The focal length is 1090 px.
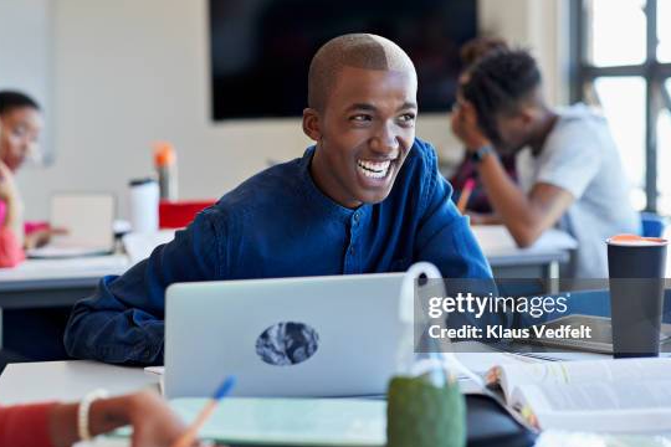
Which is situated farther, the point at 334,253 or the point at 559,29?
the point at 559,29

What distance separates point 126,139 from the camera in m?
5.83

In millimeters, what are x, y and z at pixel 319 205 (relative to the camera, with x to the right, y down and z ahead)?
(-26, -30, 1805)

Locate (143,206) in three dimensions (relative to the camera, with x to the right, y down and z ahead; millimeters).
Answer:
(-652, -57, 3712)

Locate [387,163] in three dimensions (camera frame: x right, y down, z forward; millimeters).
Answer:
(82, -96, 1738)

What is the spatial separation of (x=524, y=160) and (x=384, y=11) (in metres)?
2.62

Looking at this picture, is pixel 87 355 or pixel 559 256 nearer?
pixel 87 355

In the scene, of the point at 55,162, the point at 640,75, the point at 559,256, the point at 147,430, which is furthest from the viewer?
the point at 55,162

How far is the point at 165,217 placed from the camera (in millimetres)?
3740

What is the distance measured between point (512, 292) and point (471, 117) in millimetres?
1185

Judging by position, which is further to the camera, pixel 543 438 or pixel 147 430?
pixel 543 438

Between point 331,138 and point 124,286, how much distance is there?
419 millimetres

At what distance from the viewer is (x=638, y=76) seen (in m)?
4.73

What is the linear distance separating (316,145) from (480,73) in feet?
5.46

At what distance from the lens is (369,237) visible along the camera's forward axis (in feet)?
6.15

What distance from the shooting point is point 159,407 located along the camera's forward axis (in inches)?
44.0

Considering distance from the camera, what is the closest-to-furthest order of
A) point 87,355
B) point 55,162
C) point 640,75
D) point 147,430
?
point 147,430, point 87,355, point 640,75, point 55,162

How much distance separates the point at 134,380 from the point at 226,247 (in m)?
0.26

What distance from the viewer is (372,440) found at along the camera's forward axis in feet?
4.06

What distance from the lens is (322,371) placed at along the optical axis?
4.62ft

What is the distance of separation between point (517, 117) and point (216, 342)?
7.08 ft

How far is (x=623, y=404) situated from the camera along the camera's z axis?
1.42m

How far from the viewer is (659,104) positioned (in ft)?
15.0
